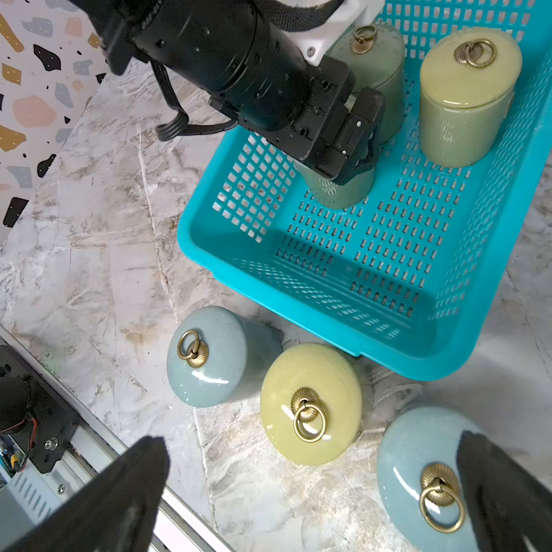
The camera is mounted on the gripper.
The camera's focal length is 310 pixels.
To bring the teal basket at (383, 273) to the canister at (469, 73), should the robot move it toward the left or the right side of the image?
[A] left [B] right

B

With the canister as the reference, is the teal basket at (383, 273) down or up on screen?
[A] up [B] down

B

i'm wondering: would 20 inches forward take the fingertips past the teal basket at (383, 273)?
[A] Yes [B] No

A

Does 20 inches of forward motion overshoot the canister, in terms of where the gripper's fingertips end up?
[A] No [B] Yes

B

